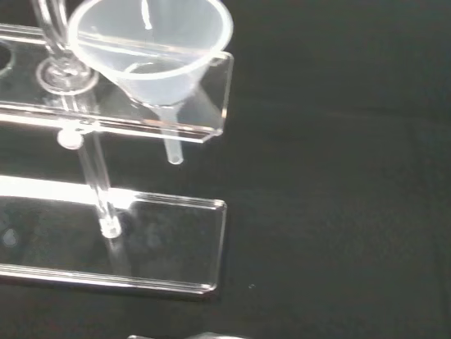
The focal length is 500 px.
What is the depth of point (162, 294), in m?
0.428
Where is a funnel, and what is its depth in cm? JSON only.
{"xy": [153, 47], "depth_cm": 31.2}
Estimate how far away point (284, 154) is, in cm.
54.1
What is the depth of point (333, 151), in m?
0.552
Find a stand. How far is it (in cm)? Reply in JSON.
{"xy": [146, 240], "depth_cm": 45.7}
